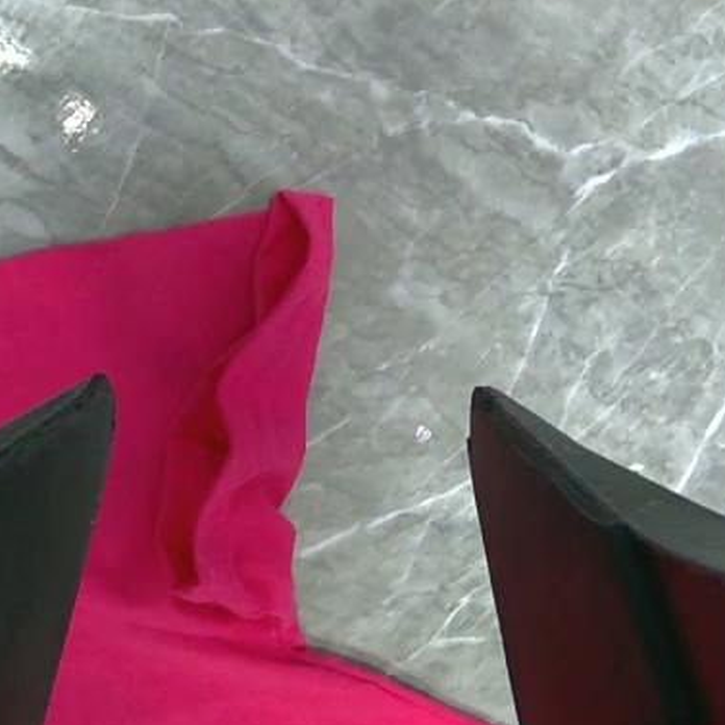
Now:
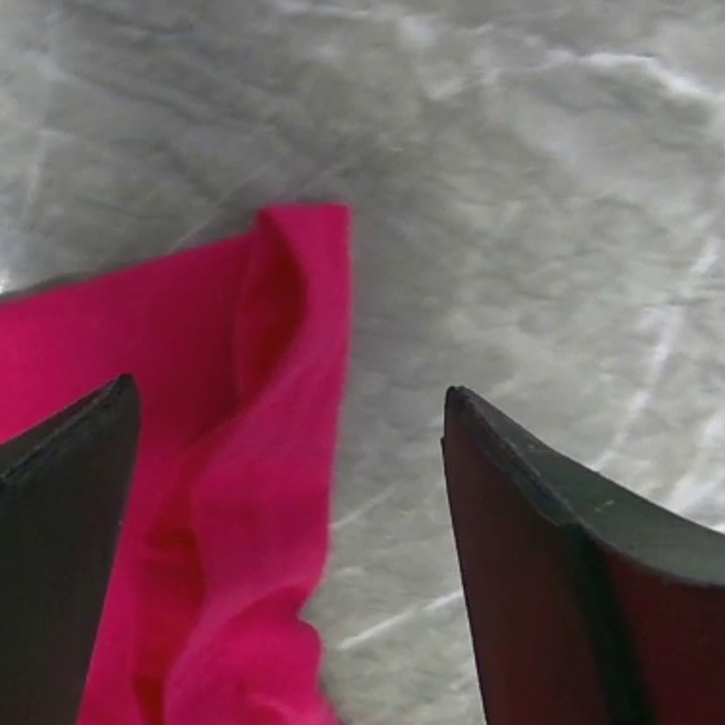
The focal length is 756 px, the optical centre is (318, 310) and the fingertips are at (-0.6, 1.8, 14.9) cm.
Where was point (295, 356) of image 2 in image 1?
[297, 290]
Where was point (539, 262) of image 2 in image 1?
[453, 253]
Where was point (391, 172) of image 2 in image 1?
[359, 179]
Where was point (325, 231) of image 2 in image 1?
[319, 213]
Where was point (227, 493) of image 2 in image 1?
[241, 392]
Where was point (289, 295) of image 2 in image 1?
[292, 254]
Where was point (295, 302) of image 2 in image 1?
[295, 260]
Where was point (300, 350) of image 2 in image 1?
[301, 286]
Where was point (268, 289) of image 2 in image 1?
[278, 248]
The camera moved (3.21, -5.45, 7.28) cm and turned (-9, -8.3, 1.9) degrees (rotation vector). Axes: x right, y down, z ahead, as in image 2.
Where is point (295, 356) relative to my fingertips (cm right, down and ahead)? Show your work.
Match in image 1: (297, 290)
Lens distortion: small
Corrected for the turn = (297, 290) rotated by (9, 8.3, -1.9) degrees = (405, 168)
Shift in y = 168 − 356 = -188 px
Pixels from centre = 168 − 310 = -142 px
Depth = (focal length × move down − pixels from centre × move ahead) ÷ shift = (756 × (-5.45) − (-142) × 7.28) ÷ (-188) = (-4120.2 − (-1033.76)) ÷ (-188) = -3086.44 ÷ (-188) = 16.4 cm
Right of the camera = (x − centre x) × depth ÷ focal length = (295 − 318) × 16.4 ÷ 756 = -0.5 cm
Down from the camera = (y − centre y) × depth ÷ focal length = (356 − 310) × 16.4 ÷ 756 = 1.0 cm
From the fingertips = (right, down, depth) − fingertips = (-0.5, 1.0, 16.4) − (-0.6, 1.8, 14.9) = (0.1, -0.8, 1.5) cm
Would the fingertips close on that exact spot? no
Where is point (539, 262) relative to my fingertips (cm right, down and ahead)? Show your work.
Match in image 1: (453, 253)
Lens distortion: small
Corrected for the turn = (453, 253) rotated by (9, 8.3, -1.9) degrees = (571, 120)
Shift in y = 120 − 262 = -142 px
Pixels from centre = 120 − 310 = -190 px
Depth = (focal length × move down − pixels from centre × move ahead) ÷ shift = (756 × (-5.45) − (-190) × 7.28) ÷ (-142) = (-4120.2 − (-1383.2)) ÷ (-142) = -2737 ÷ (-142) = 19.3 cm
Right of the camera = (x − centre x) × depth ÷ focal length = (539 − 318) × 19.3 ÷ 756 = 5.6 cm
Down from the camera = (y − centre y) × depth ÷ focal length = (262 − 310) × 19.3 ÷ 756 = -1.2 cm
From the fingertips = (right, down, depth) − fingertips = (5.6, -1.2, 19.3) − (-0.6, 1.8, 14.9) = (6.2, -3.0, 4.4) cm
Would the fingertips close on that exact spot? no
